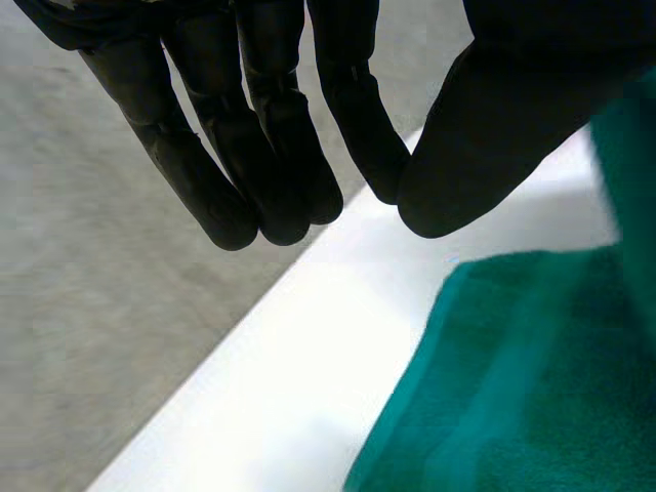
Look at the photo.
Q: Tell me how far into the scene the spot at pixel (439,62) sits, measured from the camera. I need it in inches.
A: 38in.
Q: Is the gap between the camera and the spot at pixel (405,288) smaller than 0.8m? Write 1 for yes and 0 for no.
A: 1
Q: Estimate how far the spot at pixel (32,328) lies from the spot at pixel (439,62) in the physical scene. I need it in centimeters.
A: 95cm.
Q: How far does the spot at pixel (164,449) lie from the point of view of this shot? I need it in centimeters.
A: 48cm.
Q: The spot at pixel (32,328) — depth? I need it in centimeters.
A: 49cm.
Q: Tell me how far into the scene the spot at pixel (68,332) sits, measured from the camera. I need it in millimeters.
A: 507mm.
